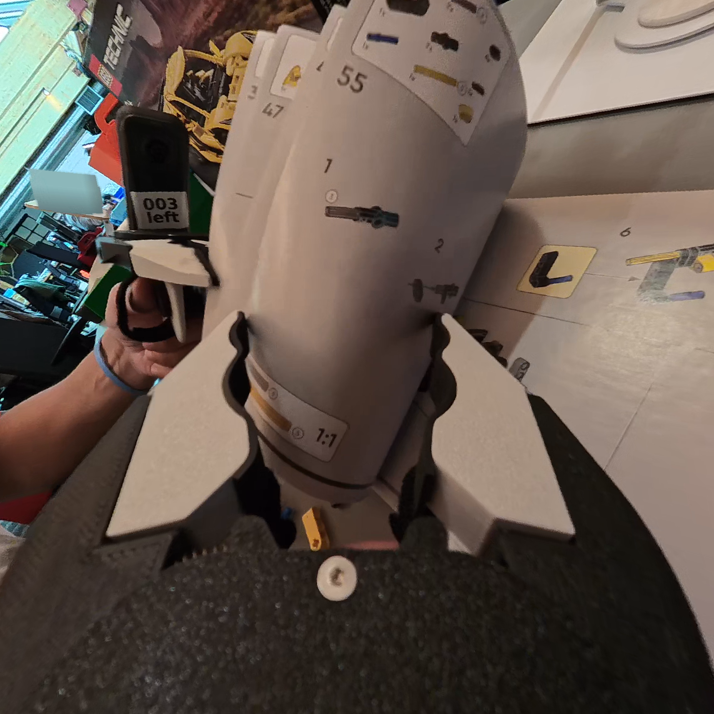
[INFO] distance the spot at (x=690, y=712) to the curled pages at (x=382, y=214) (m): 0.123
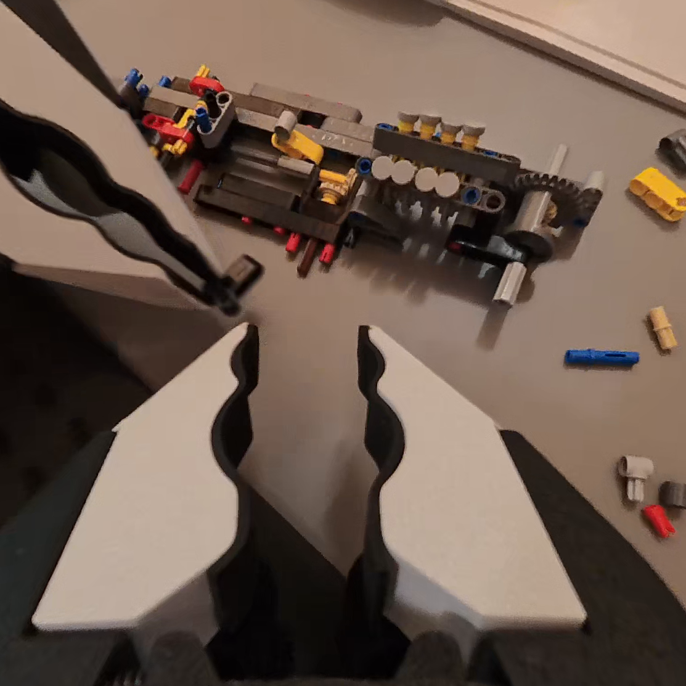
[INFO] distance the table at (x=363, y=33) to the model at (x=363, y=173) (m): 0.104
